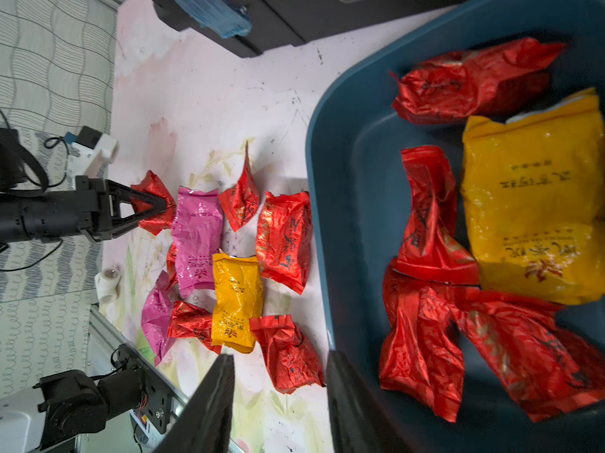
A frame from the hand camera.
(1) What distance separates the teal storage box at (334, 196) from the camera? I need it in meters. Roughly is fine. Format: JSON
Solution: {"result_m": 0.22}
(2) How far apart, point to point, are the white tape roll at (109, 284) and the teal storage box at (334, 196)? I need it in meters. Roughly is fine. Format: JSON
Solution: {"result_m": 0.55}
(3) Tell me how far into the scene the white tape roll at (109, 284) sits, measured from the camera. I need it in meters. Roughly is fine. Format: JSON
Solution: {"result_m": 0.51}
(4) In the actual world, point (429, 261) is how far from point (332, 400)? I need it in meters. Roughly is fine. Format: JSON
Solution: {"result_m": 0.13}
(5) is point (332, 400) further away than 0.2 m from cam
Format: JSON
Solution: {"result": false}
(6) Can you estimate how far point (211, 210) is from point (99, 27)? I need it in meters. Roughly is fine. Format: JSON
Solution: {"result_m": 0.63}
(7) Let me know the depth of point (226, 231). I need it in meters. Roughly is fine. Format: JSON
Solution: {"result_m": 0.35}
